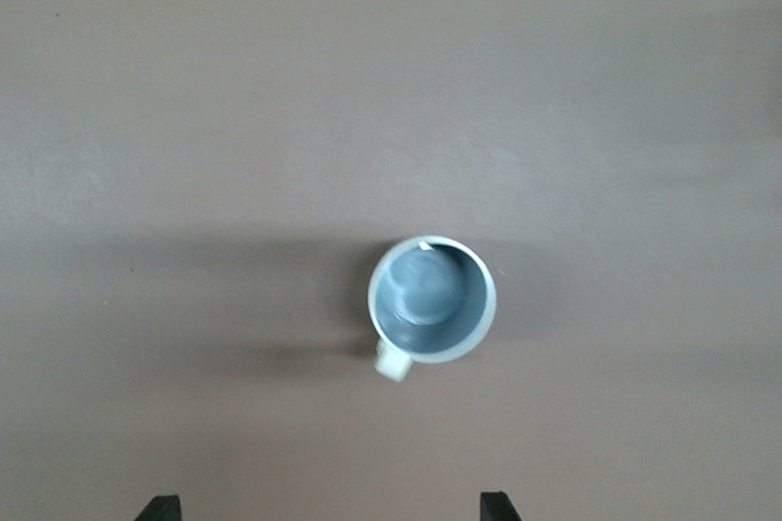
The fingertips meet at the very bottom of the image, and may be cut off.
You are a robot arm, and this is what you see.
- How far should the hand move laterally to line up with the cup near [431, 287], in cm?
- Lining my fingers up with the cup near [431, 287] takes a sideways move of 6.7cm right.
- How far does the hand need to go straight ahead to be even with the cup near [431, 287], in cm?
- Measured along the approach axis, the fingertips are short of the cup near [431, 287] by 26.0cm.
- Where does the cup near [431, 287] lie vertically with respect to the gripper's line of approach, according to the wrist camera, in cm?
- The gripper's vertical error to the cup near [431, 287], expressed in its own frame, is 5.4cm up.
